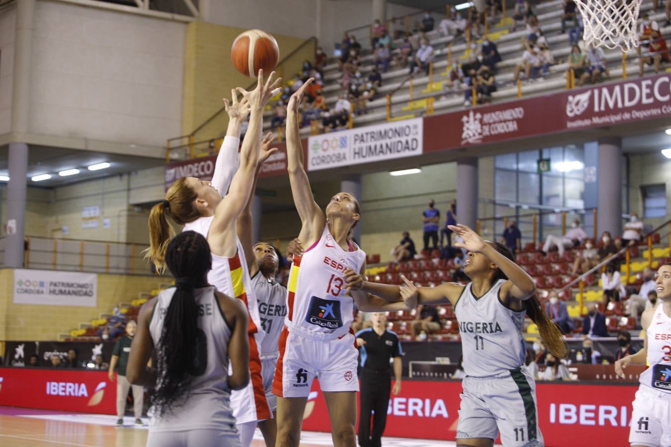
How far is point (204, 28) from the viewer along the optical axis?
3191 centimetres

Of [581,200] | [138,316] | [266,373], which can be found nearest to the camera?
[138,316]

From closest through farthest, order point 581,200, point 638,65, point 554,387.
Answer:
1. point 554,387
2. point 638,65
3. point 581,200

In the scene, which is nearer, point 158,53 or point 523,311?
point 523,311

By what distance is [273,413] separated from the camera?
7375 mm

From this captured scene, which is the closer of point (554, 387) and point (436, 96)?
point (554, 387)

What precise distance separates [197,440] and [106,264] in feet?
92.7

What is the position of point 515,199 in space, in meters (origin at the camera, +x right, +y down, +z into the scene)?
(5.74, -0.77, 28.77)

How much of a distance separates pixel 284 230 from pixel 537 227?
1069cm

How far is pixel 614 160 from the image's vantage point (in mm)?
21000

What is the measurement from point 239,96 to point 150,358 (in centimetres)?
2982

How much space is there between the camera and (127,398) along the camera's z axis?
58.9 ft

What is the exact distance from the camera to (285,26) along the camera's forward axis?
33.8 meters

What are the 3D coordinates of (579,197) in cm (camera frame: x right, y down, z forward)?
(800, -84, 2958)

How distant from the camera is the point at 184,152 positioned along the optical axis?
31.1 metres

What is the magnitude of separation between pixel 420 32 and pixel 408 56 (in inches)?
53.1

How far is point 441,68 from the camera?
28.3 metres

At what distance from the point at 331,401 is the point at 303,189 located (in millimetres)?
1561

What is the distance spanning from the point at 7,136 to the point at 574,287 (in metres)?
18.5

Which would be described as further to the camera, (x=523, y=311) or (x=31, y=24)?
(x=31, y=24)

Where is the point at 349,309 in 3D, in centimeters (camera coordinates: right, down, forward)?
(10, 65, 680)

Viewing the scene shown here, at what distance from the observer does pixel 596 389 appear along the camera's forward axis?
466 inches

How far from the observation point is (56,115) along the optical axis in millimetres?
29469
